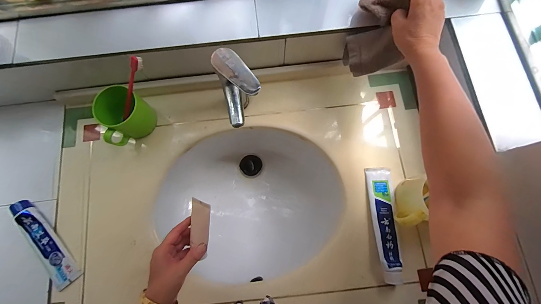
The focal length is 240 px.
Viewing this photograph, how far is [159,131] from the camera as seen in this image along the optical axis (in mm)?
550

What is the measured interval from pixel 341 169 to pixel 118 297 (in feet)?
1.67

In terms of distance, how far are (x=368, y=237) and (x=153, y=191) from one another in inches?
18.07

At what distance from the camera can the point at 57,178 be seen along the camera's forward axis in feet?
1.68

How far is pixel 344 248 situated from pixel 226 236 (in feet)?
1.00

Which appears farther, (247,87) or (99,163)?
(99,163)

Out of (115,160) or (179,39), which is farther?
(115,160)

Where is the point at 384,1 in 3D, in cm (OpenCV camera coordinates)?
(18.2, -24.0, 38.3)

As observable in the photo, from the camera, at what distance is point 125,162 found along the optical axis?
0.54 meters

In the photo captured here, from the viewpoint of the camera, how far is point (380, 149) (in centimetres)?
52.3

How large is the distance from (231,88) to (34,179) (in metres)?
0.75

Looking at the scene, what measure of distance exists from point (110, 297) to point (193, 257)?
240 mm

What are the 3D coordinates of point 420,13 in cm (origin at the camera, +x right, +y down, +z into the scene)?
(21.3, -19.6, 34.0)

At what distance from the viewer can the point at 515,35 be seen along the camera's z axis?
42.2cm

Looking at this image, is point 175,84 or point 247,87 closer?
point 247,87

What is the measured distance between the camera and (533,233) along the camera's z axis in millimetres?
333

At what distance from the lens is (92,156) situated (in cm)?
52.9

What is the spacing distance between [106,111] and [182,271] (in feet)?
1.12

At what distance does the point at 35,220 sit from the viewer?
47.2 centimetres

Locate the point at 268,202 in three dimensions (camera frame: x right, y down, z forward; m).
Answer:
(-0.005, 0.141, 0.673)

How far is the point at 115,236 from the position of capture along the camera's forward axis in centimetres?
49.0
